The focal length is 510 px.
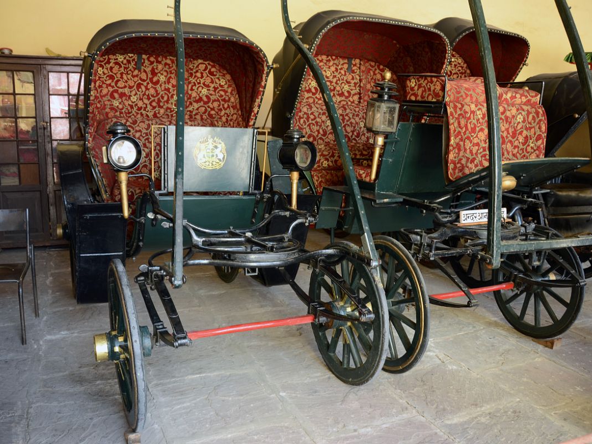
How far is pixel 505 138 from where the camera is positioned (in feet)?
11.7

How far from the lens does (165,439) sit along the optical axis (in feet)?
6.96

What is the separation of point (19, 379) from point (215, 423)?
1.10 meters

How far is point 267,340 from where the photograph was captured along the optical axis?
10.2 feet

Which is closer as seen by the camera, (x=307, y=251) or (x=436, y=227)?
(x=307, y=251)

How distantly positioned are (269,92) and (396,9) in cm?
218

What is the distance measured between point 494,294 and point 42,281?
3.52 metres

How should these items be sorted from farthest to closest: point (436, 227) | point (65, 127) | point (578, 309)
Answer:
point (65, 127)
point (436, 227)
point (578, 309)

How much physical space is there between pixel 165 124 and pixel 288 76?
1098mm

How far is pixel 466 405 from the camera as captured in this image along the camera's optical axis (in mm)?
2427

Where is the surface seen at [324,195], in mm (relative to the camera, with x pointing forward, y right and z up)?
(3936, 220, 209)

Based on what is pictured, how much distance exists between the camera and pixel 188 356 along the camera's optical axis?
113 inches

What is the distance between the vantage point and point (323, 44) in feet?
14.6

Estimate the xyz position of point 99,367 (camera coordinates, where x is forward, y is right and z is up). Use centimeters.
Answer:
(270, -104, -77)

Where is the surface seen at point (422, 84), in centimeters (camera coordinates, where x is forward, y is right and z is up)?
(442, 110, 120)

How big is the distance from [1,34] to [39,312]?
3305mm

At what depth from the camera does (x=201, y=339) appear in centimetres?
311

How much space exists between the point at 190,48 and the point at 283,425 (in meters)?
2.91

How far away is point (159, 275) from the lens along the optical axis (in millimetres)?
2300

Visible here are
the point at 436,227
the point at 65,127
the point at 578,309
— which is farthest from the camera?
the point at 65,127

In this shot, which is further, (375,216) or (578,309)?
(375,216)

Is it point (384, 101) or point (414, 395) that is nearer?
point (414, 395)

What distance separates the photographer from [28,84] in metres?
4.96
